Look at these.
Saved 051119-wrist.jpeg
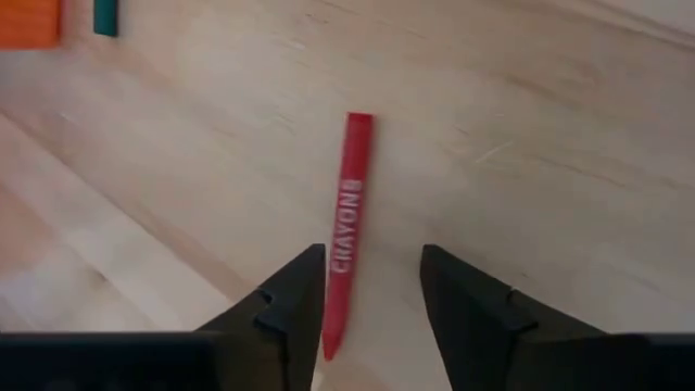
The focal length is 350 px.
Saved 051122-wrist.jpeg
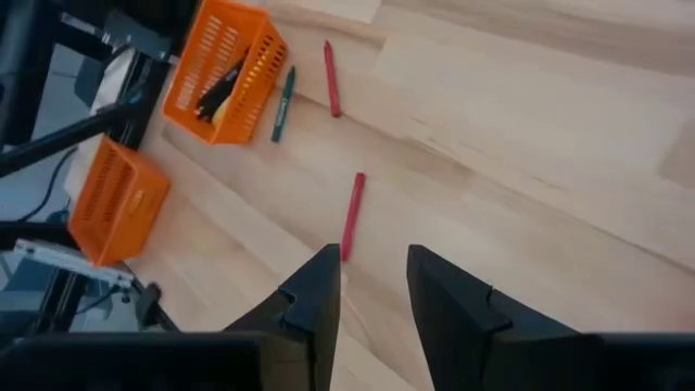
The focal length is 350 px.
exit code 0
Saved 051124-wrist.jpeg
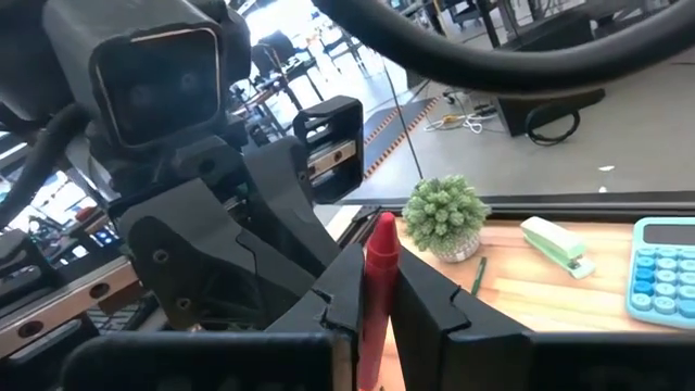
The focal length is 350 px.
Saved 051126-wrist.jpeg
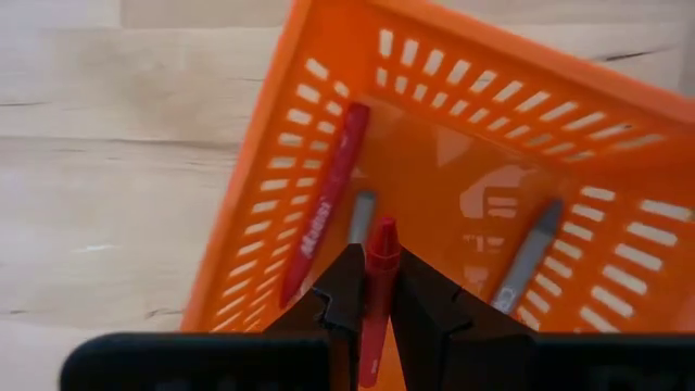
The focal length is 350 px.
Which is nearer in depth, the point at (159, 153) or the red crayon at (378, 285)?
The red crayon at (378, 285) is nearer the lens.
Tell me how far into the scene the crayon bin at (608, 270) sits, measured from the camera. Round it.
That's 0.11 meters.
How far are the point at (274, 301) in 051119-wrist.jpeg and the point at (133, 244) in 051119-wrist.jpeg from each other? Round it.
My estimate is 0.10 meters.
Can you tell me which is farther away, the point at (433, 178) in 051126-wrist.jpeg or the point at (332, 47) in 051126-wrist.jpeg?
That's the point at (433, 178) in 051126-wrist.jpeg.
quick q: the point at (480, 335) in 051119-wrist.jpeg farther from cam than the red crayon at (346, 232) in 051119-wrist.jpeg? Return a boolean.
false
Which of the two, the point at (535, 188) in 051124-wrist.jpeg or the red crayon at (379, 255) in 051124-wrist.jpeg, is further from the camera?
The point at (535, 188) in 051124-wrist.jpeg sits farther back.
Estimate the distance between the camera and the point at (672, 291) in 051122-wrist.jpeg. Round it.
The point at (672, 291) in 051122-wrist.jpeg sits about 0.22 meters away.
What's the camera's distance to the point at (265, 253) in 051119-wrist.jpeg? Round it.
0.11 meters from the camera.
